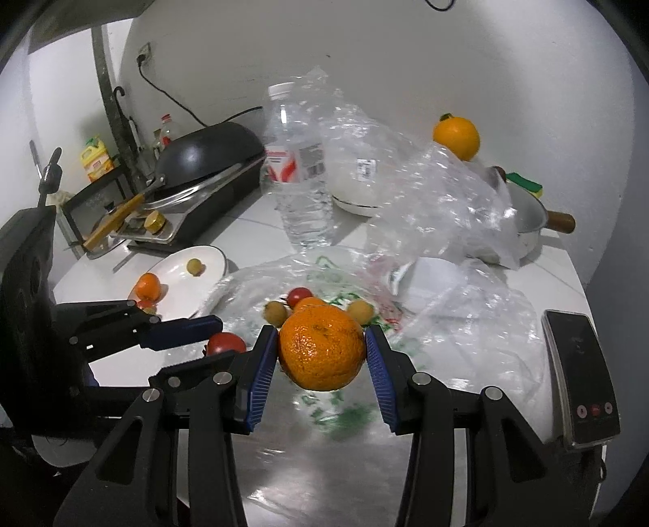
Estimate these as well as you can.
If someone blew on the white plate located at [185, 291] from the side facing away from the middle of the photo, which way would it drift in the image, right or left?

Right

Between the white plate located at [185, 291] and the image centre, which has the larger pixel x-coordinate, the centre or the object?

The centre

